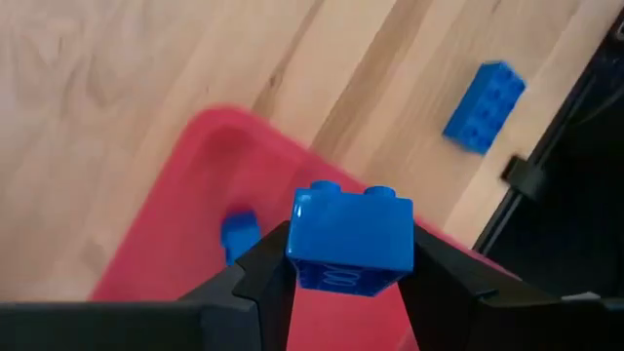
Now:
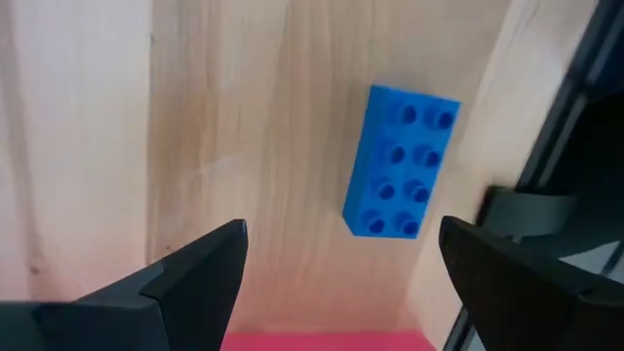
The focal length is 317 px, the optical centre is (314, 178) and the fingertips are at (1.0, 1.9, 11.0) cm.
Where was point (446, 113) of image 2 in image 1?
[521, 85]
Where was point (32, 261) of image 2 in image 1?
[275, 73]
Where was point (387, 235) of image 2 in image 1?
[473, 145]
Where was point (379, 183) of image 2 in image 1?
[482, 109]
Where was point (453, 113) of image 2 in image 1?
[524, 85]
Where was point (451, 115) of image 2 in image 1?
[524, 86]
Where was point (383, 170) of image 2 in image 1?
[486, 103]
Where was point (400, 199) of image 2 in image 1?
[487, 124]
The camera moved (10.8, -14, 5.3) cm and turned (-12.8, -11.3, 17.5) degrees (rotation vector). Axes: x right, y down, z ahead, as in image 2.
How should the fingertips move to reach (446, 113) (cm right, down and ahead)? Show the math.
Same point in image 1: (521, 85)
Lens distortion: small
Corrected for the turn = (521, 85) rotated by (12.8, 11.3, -17.5) degrees = (598, -115)
Shift in y = -115 - 113 = -228 px
Pixels from centre = -115 - 178 = -293 px
Depth = (focal length * move down - pixels from centre * move ahead) / shift = (317 * (-14) - (-293) * 5.3) / (-228) = (-4438 - (-1552.9)) / (-228) = -2885.1 / (-228) = 12.7 cm
Right of the camera = (x - centre x) * depth / focal length = (446 - 314) * 12.7 / 317 = 5.3 cm
Down from the camera = (y - centre y) * depth / focal length = (113 - 178) * 12.7 / 317 = -2.6 cm
From the fingertips = (right, down, depth) - fingertips = (5.3, -2.6, 12.7) - (1.0, 1.9, 11.0) = (4.3, -4.5, 1.7) cm
Between the fingers? no
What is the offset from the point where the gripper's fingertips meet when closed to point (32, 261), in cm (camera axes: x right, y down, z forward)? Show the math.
Same point in image 1: (275, 73)
Lens distortion: small
Corrected for the turn = (275, 73) rotated by (12.8, 11.3, -17.5) degrees = (292, -1)
Shift in y = -1 - 261 = -262 px
Pixels from centre = -1 - 178 = -179 px
Depth = (focal length * move down - pixels from centre * move ahead) / shift = (317 * (-14) - (-179) * 5.3) / (-262) = (-4438 - (-948.7)) / (-262) = -3489.3 / (-262) = 13.3 cm
Right of the camera ≈ -12.0 cm
Down from the camera ≈ 3.5 cm
From the fingertips = (right, down, depth) - fingertips = (-12.0, 3.5, 13.3) - (1.0, 1.9, 11.0) = (-13.0, 1.6, 2.3) cm
Between the fingers? no
